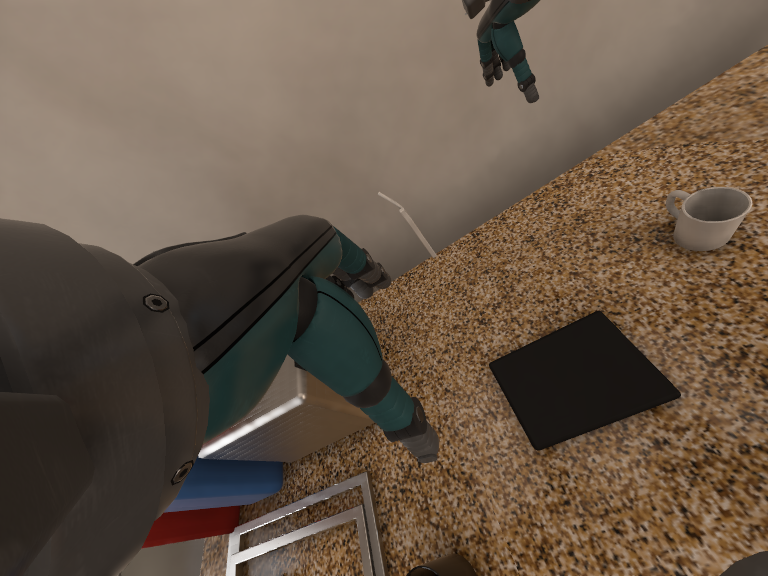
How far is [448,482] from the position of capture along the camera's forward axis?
0.50 m

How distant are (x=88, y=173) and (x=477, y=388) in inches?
39.70

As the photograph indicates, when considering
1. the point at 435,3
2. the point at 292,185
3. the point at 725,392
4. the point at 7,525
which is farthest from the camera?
the point at 292,185

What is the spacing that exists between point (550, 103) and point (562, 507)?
97.3 centimetres

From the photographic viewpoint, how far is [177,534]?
0.58 meters

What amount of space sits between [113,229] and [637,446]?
48.38 inches

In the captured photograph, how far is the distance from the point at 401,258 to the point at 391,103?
0.54 metres

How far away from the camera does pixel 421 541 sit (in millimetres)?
479

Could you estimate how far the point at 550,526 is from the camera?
0.41 meters

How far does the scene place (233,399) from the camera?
61mm

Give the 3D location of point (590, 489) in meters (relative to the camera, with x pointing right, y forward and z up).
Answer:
(0.300, 0.403, -0.293)

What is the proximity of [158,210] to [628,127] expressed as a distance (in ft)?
4.86

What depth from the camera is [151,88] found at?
578 mm

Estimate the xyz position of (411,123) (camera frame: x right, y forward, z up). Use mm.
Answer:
(75, 752, 447)

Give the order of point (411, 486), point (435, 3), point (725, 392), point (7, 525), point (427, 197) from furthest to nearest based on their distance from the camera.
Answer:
1. point (427, 197)
2. point (435, 3)
3. point (411, 486)
4. point (725, 392)
5. point (7, 525)

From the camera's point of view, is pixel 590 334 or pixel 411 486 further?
pixel 411 486

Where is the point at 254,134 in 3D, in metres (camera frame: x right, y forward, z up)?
(-0.319, 0.682, 0.378)

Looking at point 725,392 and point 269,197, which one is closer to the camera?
point 725,392

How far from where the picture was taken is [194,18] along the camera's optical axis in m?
0.52

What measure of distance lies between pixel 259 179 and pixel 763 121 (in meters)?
1.07

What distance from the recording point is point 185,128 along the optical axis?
0.64m

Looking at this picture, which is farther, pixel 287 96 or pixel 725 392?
pixel 287 96

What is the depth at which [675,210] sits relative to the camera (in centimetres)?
49.3
